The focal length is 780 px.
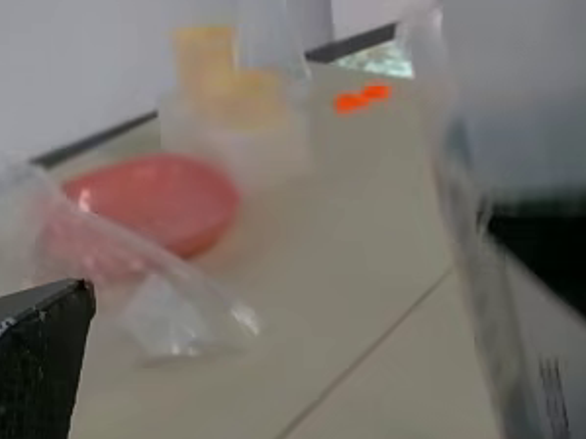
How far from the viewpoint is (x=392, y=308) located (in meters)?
0.458

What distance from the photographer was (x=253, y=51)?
28.55 inches

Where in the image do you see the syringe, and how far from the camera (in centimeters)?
[565, 367], 15.2 centimeters

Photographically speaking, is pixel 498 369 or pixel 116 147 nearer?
pixel 498 369

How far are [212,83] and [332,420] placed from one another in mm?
317

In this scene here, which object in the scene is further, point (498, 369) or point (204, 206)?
point (204, 206)

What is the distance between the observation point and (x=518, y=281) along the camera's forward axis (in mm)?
142

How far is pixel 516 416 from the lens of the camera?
0.166 m

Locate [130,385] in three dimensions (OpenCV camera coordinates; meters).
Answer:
(-0.088, 0.090, 0.414)

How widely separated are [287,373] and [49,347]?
339 millimetres

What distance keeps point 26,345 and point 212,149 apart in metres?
0.509

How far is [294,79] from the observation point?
74.2cm

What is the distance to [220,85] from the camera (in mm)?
605

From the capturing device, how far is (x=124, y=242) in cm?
43.8

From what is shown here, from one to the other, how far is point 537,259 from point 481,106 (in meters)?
0.029

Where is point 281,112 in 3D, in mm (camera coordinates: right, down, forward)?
(-9, -81, 591)

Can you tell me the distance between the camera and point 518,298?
14.6cm
